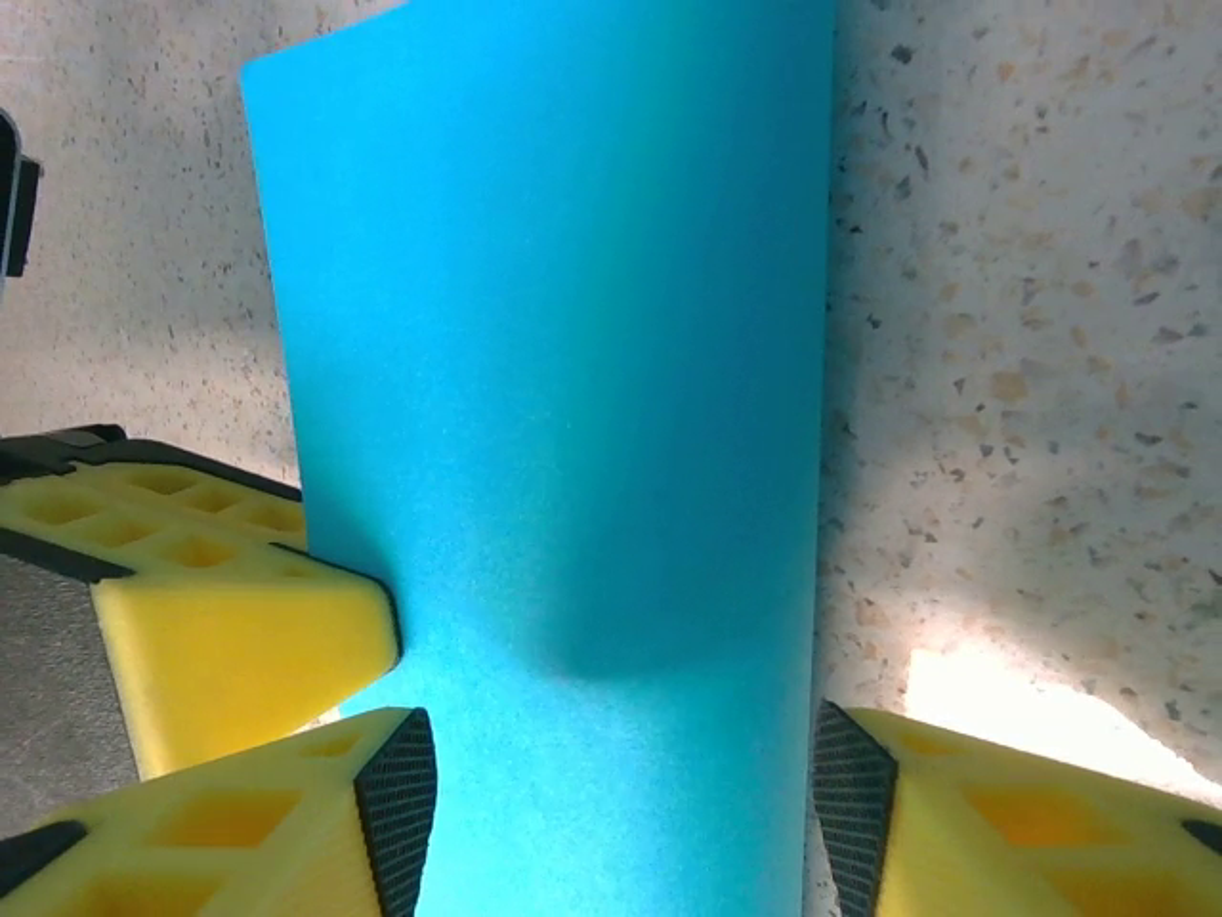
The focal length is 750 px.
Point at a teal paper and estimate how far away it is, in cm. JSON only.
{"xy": [545, 211], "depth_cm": 9.3}
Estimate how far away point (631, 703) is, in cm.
10.4
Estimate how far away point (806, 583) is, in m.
0.108
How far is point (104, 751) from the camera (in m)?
0.103
